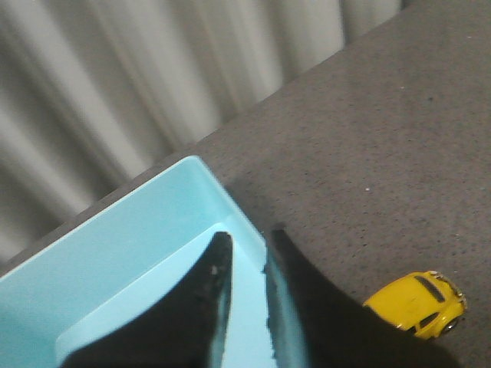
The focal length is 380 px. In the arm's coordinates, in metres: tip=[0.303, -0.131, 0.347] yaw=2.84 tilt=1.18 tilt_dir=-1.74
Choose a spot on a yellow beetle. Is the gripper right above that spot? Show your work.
Yellow beetle: at (422, 303)
Going straight down, the gripper lands at: (244, 276)
Error right in the picture ≈ 0.081 m
Error up in the picture ≈ 0.072 m, after correcting for the viewing angle (in raw pixels, the point is below the landing spot)
Picture right, in the arm's axes = (cos(yaw), sin(yaw)) = (cos(2.84), sin(2.84)) = (-0.955, 0.297)
Picture up, in the arm's axes = (-sin(yaw), cos(yaw)) = (-0.297, -0.955)
Move = error right * picture right + error up * picture up = 0.081 * (-0.955, 0.297) + 0.072 * (-0.297, -0.955) = (-0.099, -0.045) m
Goal = tip + move = (0.303, -0.131) + (-0.099, -0.045) = (0.204, -0.176) m
Distance to move = sqrt((-0.099)^2 + (-0.045)^2) = 0.109 m
Lined up (within 0.02 m)? 0.109 >= 0.02, so no
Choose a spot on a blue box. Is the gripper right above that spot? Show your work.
Blue box: at (87, 284)
Going straight down, the gripper lands at: (244, 276)
Error right in the picture ≈ -0.231 m
Error up in the picture ≈ 0.144 m, after correcting for the viewing angle (in raw pixels, the point is below the landing spot)
Picture right, in the arm's axes = (cos(yaw), sin(yaw)) = (cos(2.84), sin(2.84)) = (-0.955, 0.297)
Picture up, in the arm's axes = (-sin(yaw), cos(yaw)) = (-0.297, -0.955)
Move = error right * picture right + error up * picture up = -0.231 * (-0.955, 0.297) + 0.144 * (-0.297, -0.955) = (0.178, -0.206) m
Goal = tip + move = (0.303, -0.131) + (0.178, -0.206) = (0.481, -0.337) m
Distance to move = sqrt(0.178^2 + (-0.206)^2) = 0.272 m
Lined up (within 0.02 m)? 0.272 >= 0.02, so no
